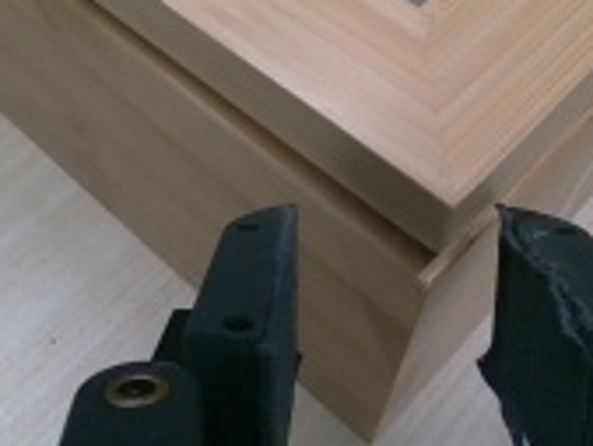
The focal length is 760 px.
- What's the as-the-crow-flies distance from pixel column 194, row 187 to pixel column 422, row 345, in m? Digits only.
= 0.050
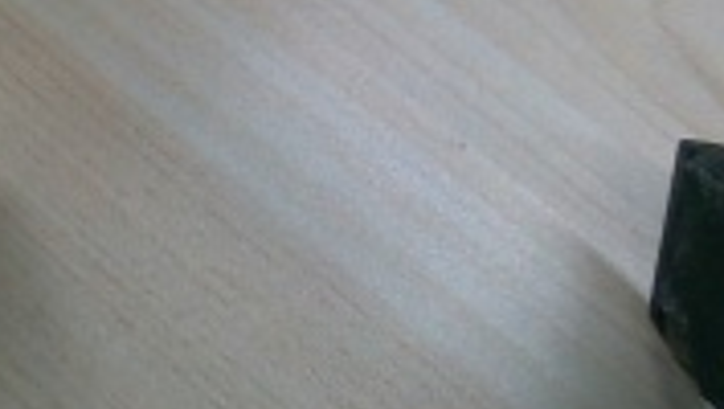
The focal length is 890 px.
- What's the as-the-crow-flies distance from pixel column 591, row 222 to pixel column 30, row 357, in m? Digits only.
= 0.068
